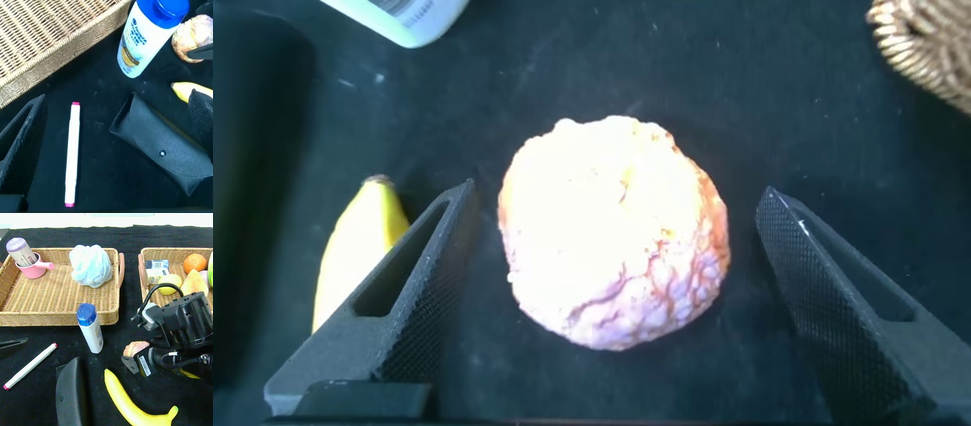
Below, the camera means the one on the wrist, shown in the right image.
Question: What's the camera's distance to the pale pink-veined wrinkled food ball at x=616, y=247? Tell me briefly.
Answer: 9.6 cm, roughly.

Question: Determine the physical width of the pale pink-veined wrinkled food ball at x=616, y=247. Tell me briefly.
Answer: I'd estimate 6.7 cm.

